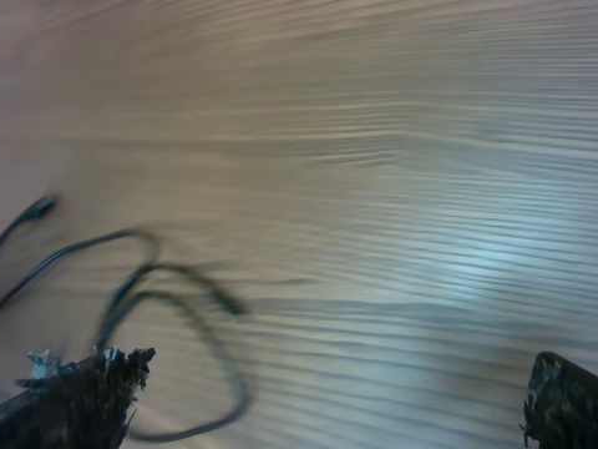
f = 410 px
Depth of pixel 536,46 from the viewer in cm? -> Roughly 22.7 centimeters.
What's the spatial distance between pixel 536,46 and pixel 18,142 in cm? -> Roughly 50.4 centimeters.
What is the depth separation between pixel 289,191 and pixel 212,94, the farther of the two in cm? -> Roughly 5.1 centimeters.
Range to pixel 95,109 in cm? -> Roughly 41.1 centimeters.
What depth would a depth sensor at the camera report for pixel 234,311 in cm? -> Roughly 29.6 centimeters.
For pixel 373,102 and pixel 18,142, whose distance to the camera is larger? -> Pixel 18,142.
